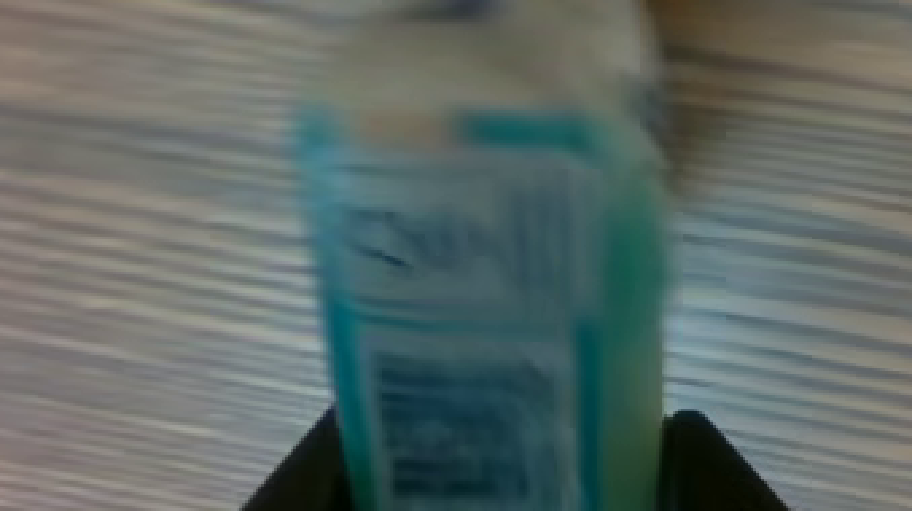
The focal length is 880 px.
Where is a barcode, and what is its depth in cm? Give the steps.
Location: (474, 415)
Edges: (386, 480), (571, 480)
Size in the image = 571 - 386 = 185 px
Physical size: about 1.5 cm
Depth = focal length * physical size / size in the image = 880 * 1.5 / 185 = 7.1 cm
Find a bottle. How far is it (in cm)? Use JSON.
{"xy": [480, 160], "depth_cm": 6.1}
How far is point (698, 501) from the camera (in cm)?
7.3
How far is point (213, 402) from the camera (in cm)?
13.9
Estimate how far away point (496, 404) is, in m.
0.066
